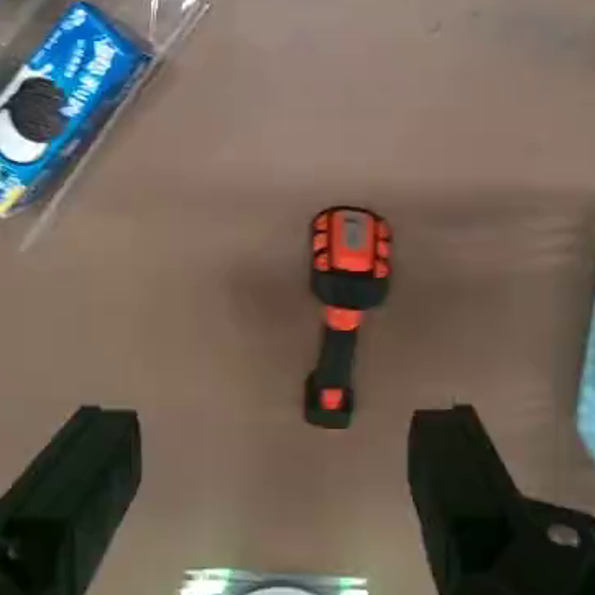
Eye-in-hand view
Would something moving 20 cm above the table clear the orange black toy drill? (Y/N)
Y

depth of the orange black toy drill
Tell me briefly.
Looks like 53.3 cm.

